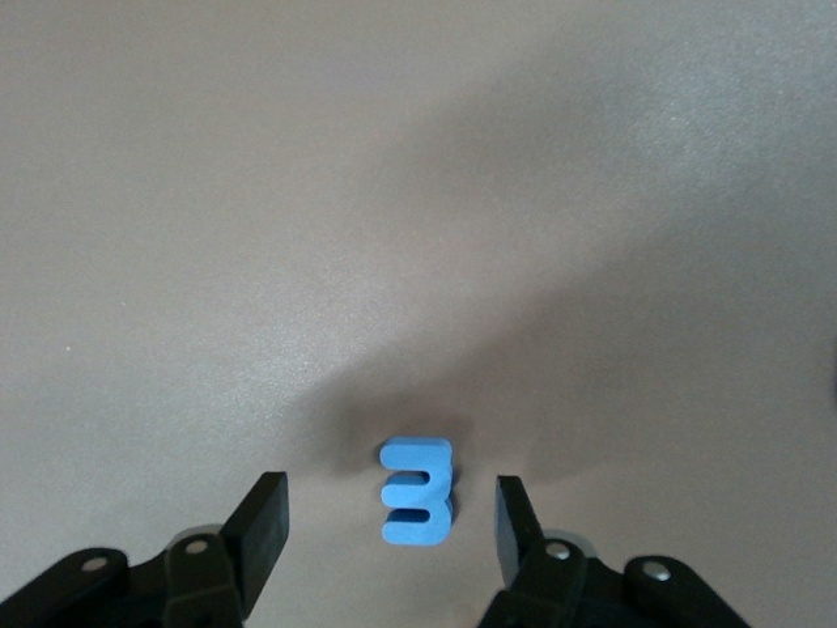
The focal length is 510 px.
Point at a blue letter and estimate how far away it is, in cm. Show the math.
Location: (419, 491)
Endpoints: (416, 437), (416, 544)
Size in pixels = 544 - 437 = 107 px
Real size ~ 3.8 cm
Distance from the camera = focal length * real size / size in pixels = 510 * 3.8 / 107 = 18.1 cm
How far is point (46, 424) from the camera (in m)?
0.19
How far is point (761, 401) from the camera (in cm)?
16.8
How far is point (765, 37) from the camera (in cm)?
15.5
